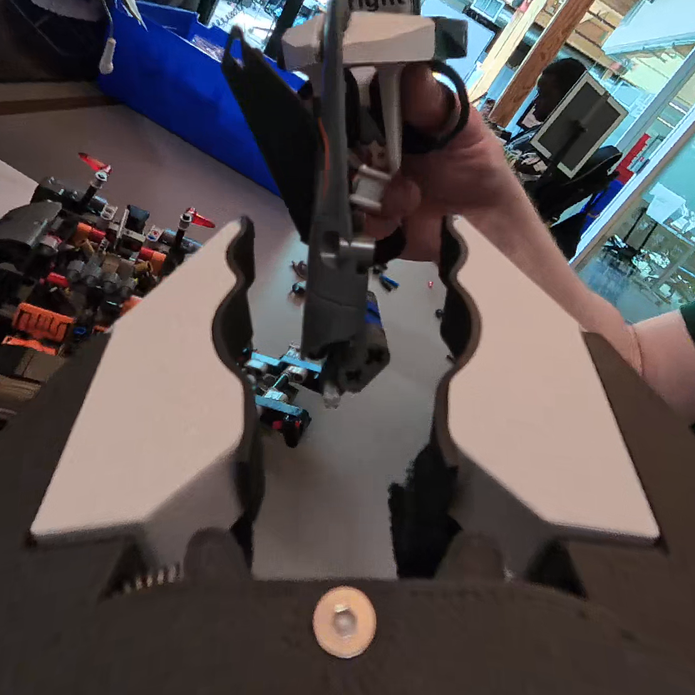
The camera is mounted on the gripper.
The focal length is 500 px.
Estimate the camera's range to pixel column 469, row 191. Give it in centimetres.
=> Roughly 27.9cm.
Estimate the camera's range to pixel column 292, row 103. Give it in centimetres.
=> Roughly 12.4cm.
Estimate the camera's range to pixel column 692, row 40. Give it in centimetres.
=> Roughly 426.4cm.
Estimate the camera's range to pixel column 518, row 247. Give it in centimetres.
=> Roughly 32.1cm.
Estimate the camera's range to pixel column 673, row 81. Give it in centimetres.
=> Roughly 427.7cm.
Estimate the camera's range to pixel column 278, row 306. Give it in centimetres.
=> Roughly 41.2cm.
